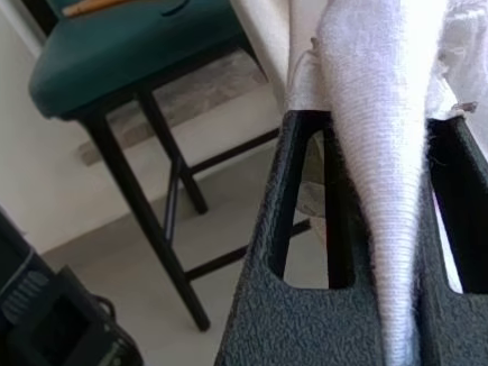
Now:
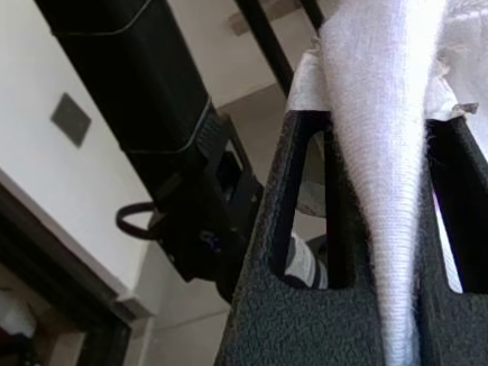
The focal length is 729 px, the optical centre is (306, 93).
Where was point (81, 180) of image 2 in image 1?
out of view
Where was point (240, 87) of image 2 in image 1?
[91, 219]
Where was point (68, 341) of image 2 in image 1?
out of view
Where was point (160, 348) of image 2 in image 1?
out of view
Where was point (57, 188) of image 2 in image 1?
out of view
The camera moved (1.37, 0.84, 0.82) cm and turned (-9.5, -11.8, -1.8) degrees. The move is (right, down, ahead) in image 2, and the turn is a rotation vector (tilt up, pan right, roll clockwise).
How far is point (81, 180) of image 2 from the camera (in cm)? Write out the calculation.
In image 1: out of view, so can't triangulate
Depth by eye ~ 146.1 cm
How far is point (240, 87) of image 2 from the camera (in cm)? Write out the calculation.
In image 1: (91, 219)
Lens distortion: small
Corrected for the turn = (91, 219) rotated by (9.5, 11.8, 1.8) degrees = (247, 90)
Shift in x = 247 - 240 = 7 px, too small to triangulate
Depth by eye ~ 175.0 cm
